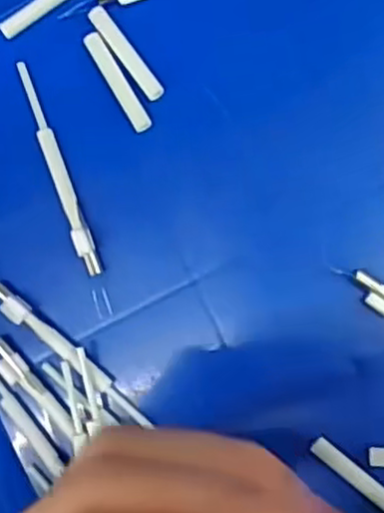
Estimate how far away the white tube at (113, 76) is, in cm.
22.0
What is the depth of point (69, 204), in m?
0.22
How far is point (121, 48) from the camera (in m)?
0.22
